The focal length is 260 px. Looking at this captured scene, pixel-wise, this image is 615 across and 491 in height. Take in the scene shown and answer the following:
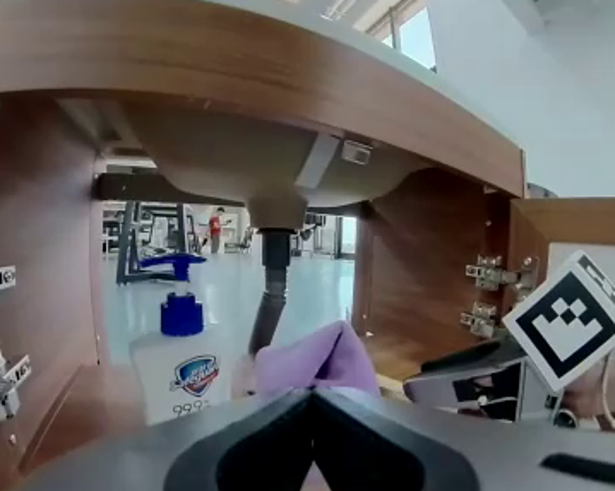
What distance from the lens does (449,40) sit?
233.4cm

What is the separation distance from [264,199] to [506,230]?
33.4 centimetres

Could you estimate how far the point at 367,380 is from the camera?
8.25 inches

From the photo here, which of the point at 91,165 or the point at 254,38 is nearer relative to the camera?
the point at 254,38

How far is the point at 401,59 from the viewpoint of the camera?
187 millimetres

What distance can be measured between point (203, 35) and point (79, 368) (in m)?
0.407

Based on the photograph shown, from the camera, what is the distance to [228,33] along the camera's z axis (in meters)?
0.125

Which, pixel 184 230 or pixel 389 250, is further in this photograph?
pixel 184 230

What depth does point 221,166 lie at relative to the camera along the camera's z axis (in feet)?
0.792

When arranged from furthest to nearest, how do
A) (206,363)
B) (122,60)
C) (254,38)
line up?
1. (206,363)
2. (254,38)
3. (122,60)

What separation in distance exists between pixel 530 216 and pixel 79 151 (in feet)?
1.964

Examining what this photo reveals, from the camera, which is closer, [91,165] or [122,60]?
[122,60]

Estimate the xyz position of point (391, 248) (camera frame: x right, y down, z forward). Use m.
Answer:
(0.178, 0.007, 0.535)

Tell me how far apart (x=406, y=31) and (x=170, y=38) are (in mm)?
4852

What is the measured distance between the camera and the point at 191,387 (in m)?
0.148

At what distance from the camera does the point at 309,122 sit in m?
0.154

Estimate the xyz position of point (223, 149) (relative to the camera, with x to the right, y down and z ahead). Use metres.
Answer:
(-0.076, -0.088, 0.224)

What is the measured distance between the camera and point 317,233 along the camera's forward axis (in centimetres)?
568.1

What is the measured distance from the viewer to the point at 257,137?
0.721ft

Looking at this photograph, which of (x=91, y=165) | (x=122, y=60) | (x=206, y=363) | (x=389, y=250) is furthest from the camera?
(x=389, y=250)

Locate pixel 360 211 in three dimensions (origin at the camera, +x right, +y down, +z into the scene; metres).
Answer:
(0.127, -0.082, 0.610)

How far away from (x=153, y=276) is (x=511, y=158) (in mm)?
1925

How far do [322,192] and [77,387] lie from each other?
38.4cm
